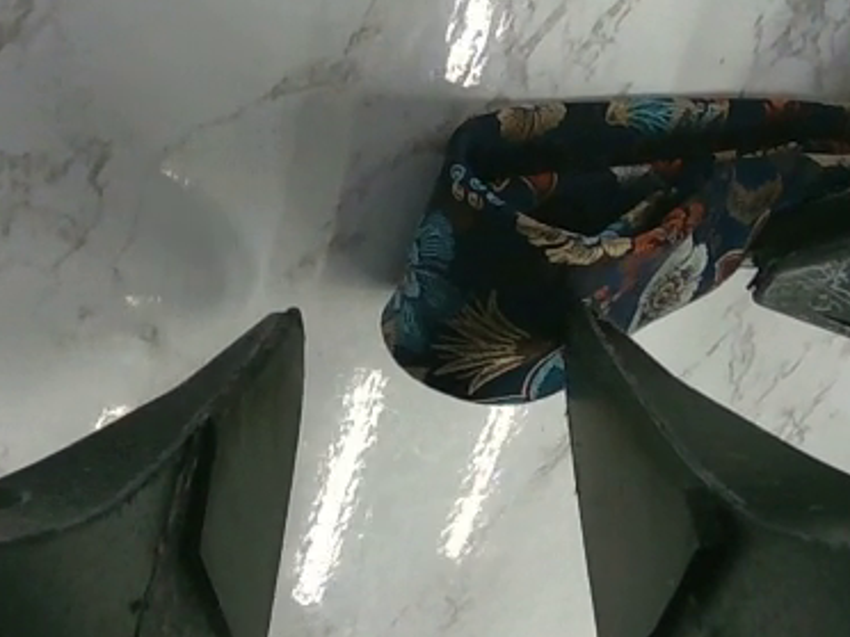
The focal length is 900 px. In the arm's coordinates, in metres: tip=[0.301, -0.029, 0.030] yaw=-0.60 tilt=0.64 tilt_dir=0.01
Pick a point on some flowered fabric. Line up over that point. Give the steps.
Flowered fabric: at (622, 206)
Spot straight below the gripper: (408, 305)
Error right in the picture ≈ 0.050 m
Error up in the picture ≈ 0.003 m
Picture right, in the arm's axes = (cos(yaw), sin(yaw)) = (cos(-0.60), sin(-0.60)) = (0.825, -0.565)
Picture up, in the arm's axes = (-sin(yaw), cos(yaw)) = (0.565, 0.825)
Move = error right * picture right + error up * picture up = 0.050 * (0.825, -0.565) + 0.003 * (0.565, 0.825) = (0.043, -0.026) m
Target = tip + move = (0.301, -0.029) + (0.043, -0.026) = (0.344, -0.055) m
Length of the move = sqrt(0.043^2 + (-0.026)^2) = 0.050 m
Lined up before the move (within 0.02 m)? 0.050 >= 0.02, so no
